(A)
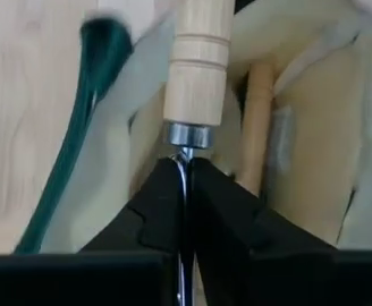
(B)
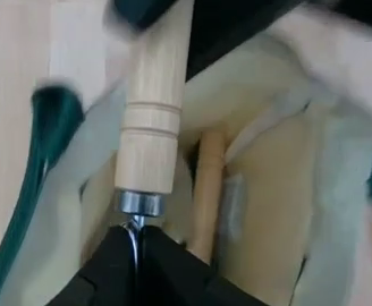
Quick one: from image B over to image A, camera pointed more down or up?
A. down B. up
A
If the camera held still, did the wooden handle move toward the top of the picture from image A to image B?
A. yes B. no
B
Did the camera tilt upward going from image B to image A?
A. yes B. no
B
